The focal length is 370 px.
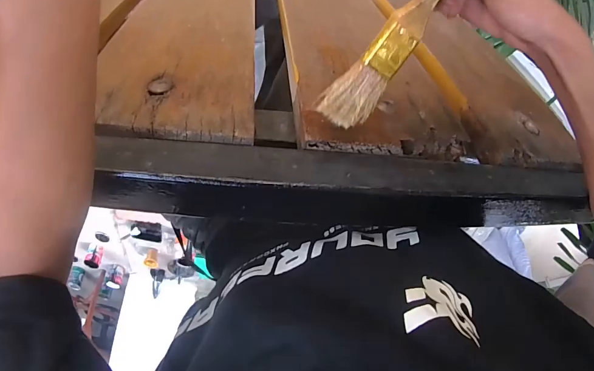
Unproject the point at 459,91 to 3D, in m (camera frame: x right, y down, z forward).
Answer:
(0.161, -0.087, 0.331)

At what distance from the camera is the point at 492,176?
25.9 centimetres

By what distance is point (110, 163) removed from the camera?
8.06 inches

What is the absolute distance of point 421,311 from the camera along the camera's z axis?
7.46 inches

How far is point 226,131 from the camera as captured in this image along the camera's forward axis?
0.771 feet

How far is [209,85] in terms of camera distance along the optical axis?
267mm

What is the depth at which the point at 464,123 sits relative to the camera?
311mm

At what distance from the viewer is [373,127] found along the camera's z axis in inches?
10.21

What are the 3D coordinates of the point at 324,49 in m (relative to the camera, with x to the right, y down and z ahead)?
(0.028, -0.126, 0.334)

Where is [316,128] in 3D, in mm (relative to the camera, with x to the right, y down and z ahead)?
(13, -37, 246)

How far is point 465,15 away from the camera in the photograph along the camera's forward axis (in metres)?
0.240

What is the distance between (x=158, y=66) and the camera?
27.3 centimetres
